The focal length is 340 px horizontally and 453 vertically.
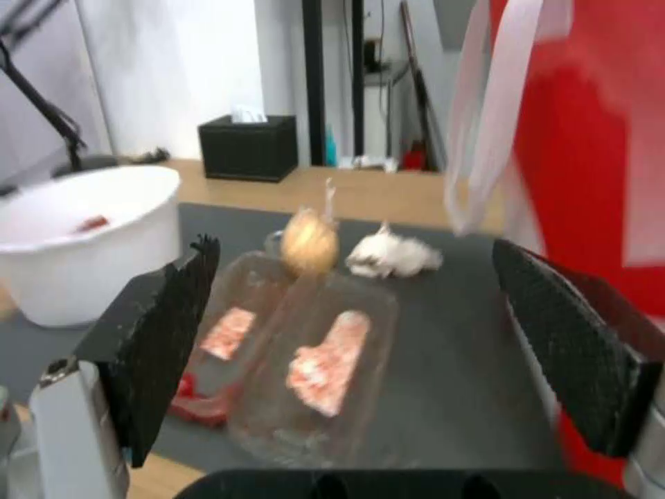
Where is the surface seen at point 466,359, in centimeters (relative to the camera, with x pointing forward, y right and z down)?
(33.3, 13.3, 8.6)

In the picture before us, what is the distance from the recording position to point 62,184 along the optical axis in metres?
0.506

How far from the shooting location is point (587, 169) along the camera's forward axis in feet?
0.581

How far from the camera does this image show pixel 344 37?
1.456 metres

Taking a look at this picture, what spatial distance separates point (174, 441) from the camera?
28.1cm

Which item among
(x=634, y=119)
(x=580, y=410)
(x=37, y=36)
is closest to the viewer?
(x=580, y=410)

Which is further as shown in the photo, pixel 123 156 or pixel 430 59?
pixel 430 59

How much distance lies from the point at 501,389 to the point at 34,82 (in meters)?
1.301

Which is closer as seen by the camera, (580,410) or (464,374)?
(580,410)

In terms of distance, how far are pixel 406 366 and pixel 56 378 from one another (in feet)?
0.990

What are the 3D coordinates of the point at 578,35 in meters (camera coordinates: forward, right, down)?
(0.169, 0.124, -0.079)

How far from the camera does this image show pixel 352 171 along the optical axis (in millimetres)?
804

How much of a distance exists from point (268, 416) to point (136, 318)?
0.238 meters

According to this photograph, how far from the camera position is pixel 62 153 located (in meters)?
1.066

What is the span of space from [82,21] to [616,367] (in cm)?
123.2

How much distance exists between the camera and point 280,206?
2.174 feet

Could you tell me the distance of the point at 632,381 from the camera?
0.070 meters

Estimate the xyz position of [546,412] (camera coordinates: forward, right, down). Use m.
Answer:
(0.283, 0.182, 0.108)

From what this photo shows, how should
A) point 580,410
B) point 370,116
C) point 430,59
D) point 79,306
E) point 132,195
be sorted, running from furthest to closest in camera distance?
point 430,59 > point 370,116 > point 132,195 > point 79,306 > point 580,410

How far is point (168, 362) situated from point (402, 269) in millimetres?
379

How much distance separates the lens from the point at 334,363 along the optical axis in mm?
315

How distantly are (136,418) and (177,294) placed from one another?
0.090 feet

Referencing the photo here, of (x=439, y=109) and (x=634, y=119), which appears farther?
(x=439, y=109)
